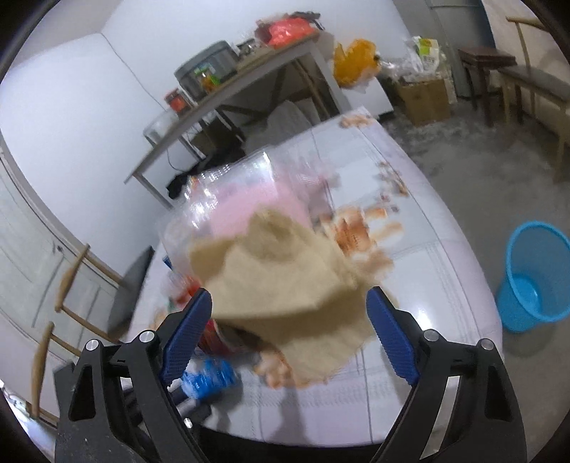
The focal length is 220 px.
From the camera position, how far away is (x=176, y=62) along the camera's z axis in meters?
1.46

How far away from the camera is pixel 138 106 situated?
1.55m

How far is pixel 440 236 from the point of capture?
0.594ft

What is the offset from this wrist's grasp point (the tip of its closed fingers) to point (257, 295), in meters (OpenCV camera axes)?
(-0.027, 0.011, 0.033)

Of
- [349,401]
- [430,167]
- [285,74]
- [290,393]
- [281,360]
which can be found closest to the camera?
[349,401]

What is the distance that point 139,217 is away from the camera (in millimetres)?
1451

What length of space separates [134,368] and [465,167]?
1139 millimetres

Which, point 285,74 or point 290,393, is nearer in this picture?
point 290,393

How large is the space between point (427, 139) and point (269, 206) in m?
1.24

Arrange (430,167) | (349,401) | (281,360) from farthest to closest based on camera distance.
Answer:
1. (430,167)
2. (281,360)
3. (349,401)

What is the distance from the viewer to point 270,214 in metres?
0.16

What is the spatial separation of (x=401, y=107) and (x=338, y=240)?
151.7 centimetres

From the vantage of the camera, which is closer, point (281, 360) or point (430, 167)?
point (281, 360)

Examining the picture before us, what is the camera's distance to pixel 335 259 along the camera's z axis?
0.15 meters

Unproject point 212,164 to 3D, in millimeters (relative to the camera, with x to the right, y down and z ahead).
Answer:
(-438, -387, 1125)

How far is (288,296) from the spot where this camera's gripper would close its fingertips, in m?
0.03

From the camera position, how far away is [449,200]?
0.70 metres

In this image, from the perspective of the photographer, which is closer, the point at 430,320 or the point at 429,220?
the point at 430,320

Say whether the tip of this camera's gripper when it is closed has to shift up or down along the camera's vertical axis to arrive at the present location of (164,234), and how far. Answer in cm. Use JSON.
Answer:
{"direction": "up", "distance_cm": 3.6}

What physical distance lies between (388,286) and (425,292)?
1.38 inches

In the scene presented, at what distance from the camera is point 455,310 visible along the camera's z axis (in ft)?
0.42

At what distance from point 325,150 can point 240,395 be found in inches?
16.44

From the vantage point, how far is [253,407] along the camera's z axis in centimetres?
15.8

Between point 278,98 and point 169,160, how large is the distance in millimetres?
975

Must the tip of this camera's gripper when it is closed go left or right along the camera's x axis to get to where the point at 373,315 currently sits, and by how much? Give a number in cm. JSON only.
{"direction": "right", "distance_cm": 4.1}

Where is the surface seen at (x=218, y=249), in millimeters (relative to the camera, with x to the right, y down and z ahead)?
(-61, 13, 177)

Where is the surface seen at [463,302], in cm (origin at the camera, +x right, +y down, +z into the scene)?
(13.9, 5.6, 13.1)
